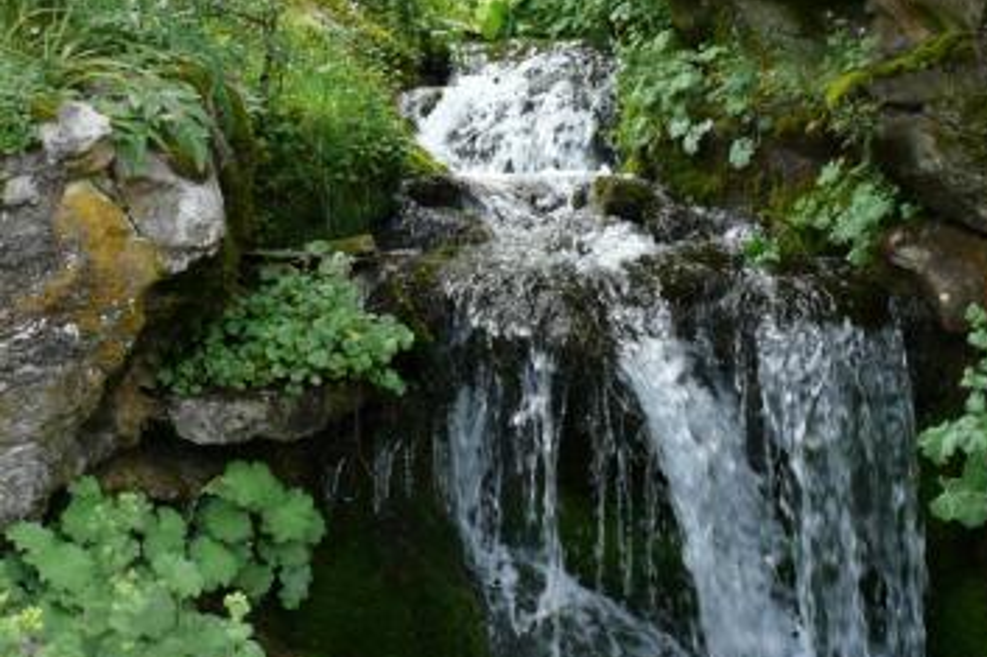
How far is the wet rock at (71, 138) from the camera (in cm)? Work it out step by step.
Edge pixels: (38, 133), (112, 133)
Real size ≈ 26.9 cm
Apparent size = 112 − 38 = 74 px
Focal length ≈ 1210 px
Depth = focal length × real size ÷ apparent size = 1210 × 26.9 ÷ 74 = 439.9 cm
